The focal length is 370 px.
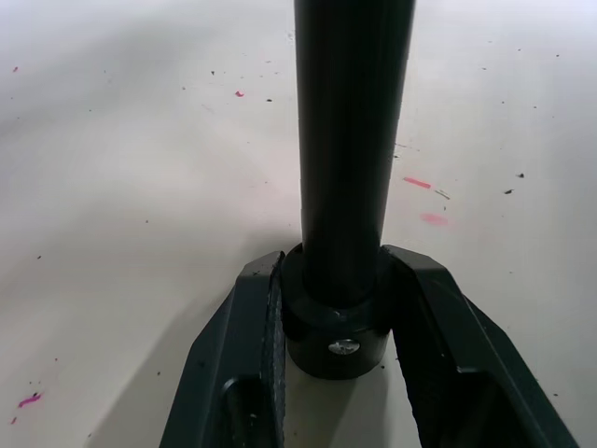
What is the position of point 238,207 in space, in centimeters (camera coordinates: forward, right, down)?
(13.3, -2.3, -0.6)

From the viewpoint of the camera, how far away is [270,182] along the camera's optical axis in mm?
141

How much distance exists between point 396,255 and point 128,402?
7.5 centimetres

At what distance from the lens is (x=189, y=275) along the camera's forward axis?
0.115 metres

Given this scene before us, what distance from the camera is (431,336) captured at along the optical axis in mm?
65

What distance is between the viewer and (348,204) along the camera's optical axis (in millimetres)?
64

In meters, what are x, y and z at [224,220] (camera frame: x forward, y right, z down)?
(0.129, -0.027, -0.001)

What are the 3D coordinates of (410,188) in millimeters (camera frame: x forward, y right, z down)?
(143, 42, -14)

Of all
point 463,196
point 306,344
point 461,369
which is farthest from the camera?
point 463,196

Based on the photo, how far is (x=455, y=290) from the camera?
7.1 cm

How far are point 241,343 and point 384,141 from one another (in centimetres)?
4.1

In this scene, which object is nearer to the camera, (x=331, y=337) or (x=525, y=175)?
(x=331, y=337)

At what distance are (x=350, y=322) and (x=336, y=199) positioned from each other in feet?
0.093

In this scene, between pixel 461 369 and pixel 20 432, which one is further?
pixel 20 432

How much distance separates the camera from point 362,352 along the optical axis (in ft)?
0.269

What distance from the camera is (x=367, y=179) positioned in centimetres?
6.2

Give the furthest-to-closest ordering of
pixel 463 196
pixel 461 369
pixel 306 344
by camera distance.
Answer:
1. pixel 463 196
2. pixel 306 344
3. pixel 461 369

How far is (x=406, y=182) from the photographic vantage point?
14.5 centimetres

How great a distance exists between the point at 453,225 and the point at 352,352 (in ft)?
0.236

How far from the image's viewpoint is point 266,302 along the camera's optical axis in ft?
0.224

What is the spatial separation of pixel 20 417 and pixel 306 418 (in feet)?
0.230

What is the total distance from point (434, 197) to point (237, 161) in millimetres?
78

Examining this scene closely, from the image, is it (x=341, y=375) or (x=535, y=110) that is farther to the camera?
(x=535, y=110)
